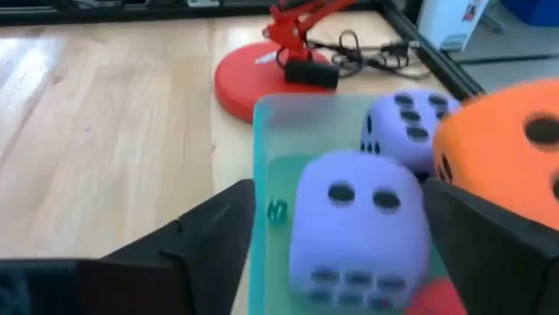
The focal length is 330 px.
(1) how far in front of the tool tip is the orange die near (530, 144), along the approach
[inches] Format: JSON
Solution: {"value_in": 1.5}
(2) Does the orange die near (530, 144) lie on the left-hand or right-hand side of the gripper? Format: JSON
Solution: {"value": "right"}
